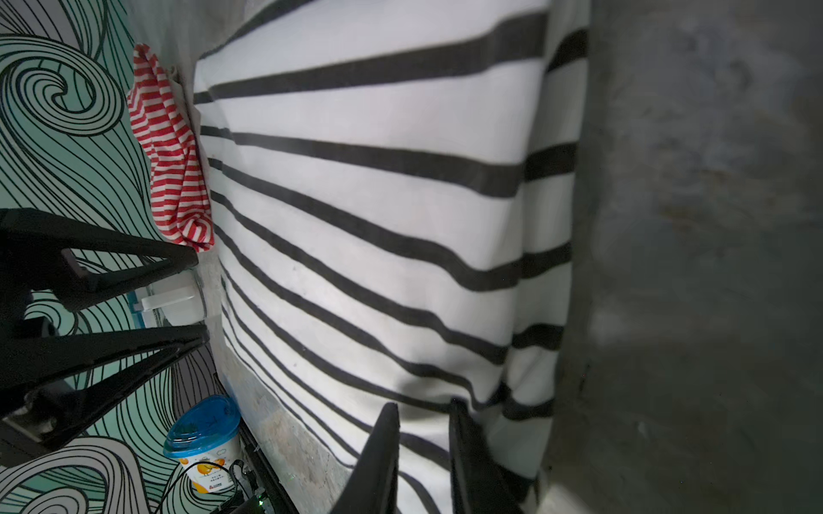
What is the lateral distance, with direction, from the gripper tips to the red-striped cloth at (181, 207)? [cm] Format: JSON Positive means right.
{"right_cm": -23.0}
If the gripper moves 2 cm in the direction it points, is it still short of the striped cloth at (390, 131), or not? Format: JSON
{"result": false}
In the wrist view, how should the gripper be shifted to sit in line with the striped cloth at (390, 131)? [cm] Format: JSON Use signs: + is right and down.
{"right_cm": -0.6, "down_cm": -8.1}
